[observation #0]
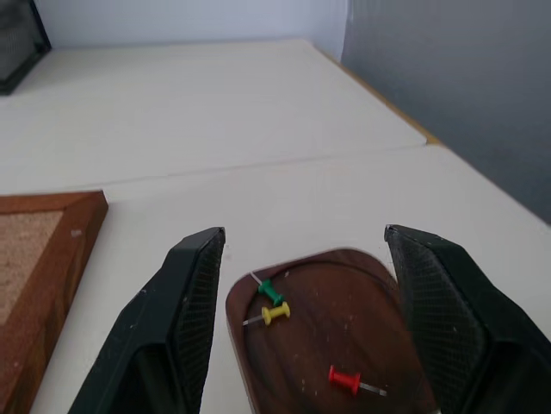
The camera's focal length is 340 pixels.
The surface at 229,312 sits 175 millimetres from the camera.
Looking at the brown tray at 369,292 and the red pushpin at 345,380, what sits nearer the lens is the red pushpin.
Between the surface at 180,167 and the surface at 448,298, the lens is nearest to the surface at 448,298.
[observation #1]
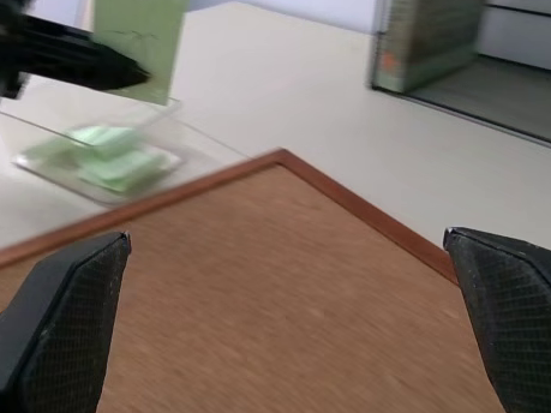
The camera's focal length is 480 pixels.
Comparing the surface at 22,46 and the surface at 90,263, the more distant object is the surface at 22,46.
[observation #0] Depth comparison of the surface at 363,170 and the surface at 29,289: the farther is the surface at 363,170.
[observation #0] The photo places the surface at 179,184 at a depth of 275 millimetres.
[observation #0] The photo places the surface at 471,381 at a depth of 62 millimetres.
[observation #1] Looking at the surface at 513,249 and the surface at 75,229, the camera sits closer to the surface at 513,249.
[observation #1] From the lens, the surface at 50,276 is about 72 millimetres away.
